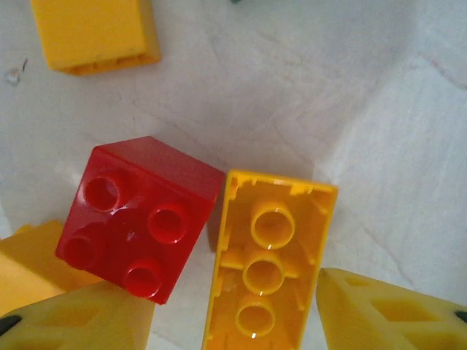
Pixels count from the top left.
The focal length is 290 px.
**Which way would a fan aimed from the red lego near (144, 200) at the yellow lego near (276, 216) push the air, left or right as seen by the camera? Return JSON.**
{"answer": "right"}

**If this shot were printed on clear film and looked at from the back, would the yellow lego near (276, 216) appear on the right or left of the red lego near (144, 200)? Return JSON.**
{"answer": "left"}

